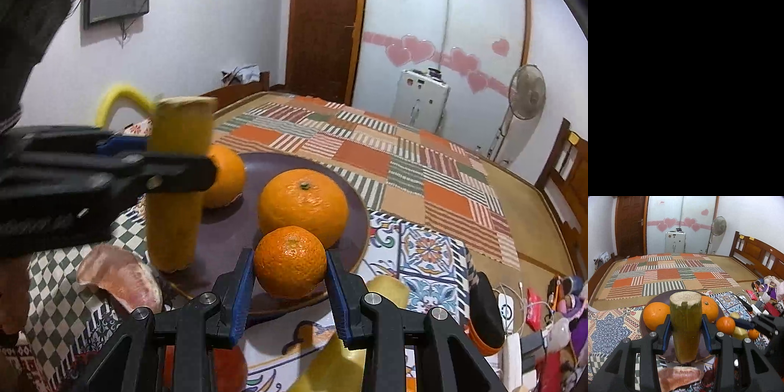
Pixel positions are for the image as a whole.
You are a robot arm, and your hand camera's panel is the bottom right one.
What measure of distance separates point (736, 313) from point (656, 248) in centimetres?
201.3

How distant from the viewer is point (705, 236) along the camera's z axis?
184.1 cm

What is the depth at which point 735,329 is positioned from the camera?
18.0 centimetres

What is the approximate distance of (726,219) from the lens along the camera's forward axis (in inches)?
50.61

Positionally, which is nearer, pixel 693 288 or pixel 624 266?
pixel 693 288

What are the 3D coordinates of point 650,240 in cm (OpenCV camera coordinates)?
(-73.7, -112.0, 160.3)

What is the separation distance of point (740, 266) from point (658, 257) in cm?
116.6

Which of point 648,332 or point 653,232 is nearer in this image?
point 648,332

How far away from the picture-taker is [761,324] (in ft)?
0.393

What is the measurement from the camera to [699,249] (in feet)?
6.669

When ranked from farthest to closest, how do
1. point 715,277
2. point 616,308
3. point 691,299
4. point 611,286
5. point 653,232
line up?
point 653,232 > point 715,277 > point 611,286 > point 616,308 > point 691,299

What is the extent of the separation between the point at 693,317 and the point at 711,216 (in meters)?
2.376

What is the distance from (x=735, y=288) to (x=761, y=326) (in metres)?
0.651

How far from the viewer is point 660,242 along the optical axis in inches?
66.89

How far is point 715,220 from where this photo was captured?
118.6 centimetres

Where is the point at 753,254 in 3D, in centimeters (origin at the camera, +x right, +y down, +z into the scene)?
(98.9, -58.9, 100.5)

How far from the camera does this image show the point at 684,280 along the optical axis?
0.694 meters
